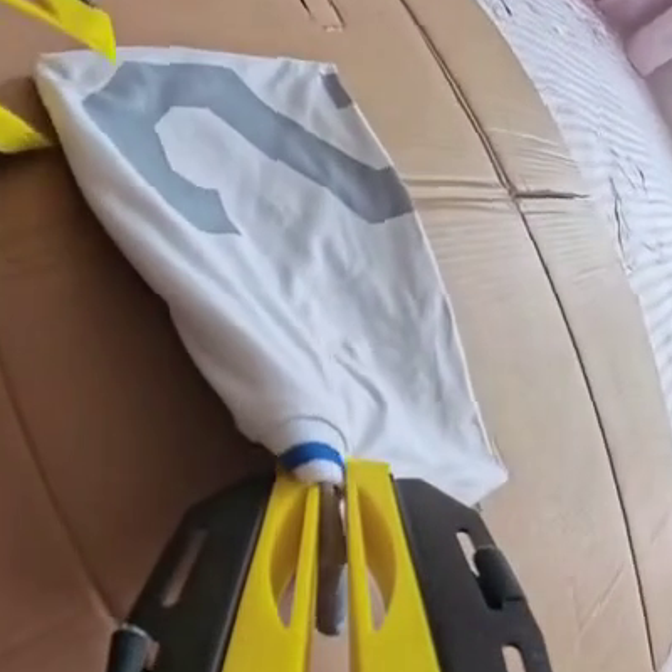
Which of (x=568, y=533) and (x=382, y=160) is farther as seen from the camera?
(x=568, y=533)

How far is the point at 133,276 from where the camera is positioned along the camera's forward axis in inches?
10.44

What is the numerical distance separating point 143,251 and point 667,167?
194.8 cm

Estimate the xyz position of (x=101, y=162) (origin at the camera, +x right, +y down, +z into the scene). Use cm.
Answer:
(-13.2, -10.7, 25.3)

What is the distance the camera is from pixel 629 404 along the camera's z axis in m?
0.610

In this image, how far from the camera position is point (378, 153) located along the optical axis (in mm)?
375

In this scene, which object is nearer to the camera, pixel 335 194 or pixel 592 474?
pixel 335 194

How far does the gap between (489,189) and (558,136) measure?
0.344m

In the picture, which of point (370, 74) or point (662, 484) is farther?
point (662, 484)

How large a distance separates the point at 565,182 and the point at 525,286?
0.304 meters

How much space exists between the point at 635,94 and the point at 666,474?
1.674 meters

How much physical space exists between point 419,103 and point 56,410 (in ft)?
1.599

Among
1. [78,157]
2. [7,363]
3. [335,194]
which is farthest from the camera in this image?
[335,194]

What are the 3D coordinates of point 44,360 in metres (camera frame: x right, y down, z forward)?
(-0.152, 0.005, 0.223)

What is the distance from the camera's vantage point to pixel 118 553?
207mm

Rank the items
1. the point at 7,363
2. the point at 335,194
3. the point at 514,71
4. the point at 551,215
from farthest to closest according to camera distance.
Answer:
the point at 514,71 > the point at 551,215 > the point at 335,194 > the point at 7,363

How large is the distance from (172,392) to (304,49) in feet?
1.226

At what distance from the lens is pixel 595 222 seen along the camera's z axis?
0.730 meters

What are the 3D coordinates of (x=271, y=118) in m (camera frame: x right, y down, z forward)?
(-0.047, -0.165, 0.345)

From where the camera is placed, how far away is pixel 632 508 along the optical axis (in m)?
0.543

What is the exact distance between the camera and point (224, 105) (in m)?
0.327

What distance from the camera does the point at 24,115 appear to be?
26.1cm

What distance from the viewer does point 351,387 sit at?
296 millimetres
